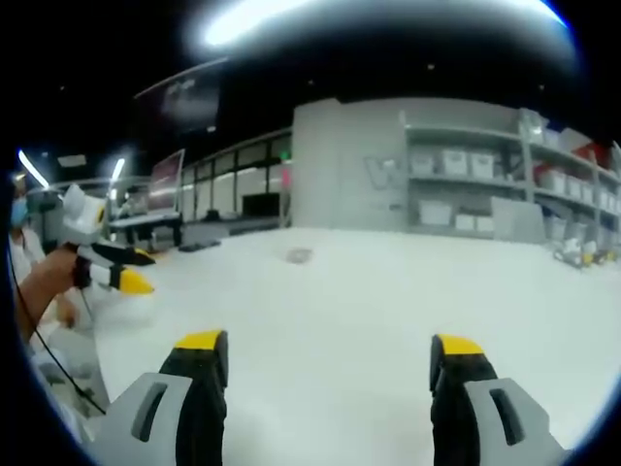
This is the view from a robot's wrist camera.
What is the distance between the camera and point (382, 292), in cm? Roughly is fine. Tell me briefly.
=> In this image, the depth of point (382, 292) is roughly 31 centimeters.
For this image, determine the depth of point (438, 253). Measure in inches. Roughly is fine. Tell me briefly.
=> Measured from the camera, point (438, 253) is 23 inches away.
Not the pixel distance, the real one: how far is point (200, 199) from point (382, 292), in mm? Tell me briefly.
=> Going straight from point (200, 199) to point (382, 292) covers 5420 millimeters.
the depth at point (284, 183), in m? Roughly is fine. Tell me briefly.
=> Seen from the camera, point (284, 183) lies at a depth of 2.87 meters.
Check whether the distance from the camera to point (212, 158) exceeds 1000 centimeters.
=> no
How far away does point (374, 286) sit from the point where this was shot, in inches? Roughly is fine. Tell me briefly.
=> The distance from the camera to point (374, 286) is 13 inches.
